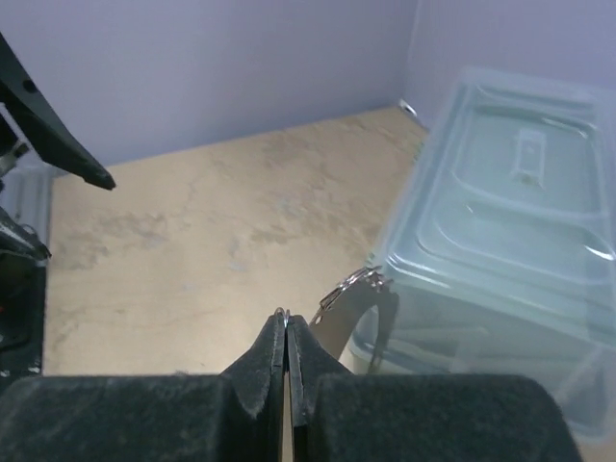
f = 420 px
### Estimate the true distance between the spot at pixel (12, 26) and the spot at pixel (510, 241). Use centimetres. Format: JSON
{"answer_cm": 70}

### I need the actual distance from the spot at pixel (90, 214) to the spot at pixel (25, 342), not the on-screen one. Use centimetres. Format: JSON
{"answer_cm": 24}

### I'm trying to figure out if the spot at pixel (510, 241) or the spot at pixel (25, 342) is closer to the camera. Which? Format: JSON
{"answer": "spot at pixel (510, 241)"}

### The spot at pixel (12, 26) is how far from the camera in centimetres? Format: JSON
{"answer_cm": 58}

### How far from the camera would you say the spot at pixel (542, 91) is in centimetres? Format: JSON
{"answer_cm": 51}

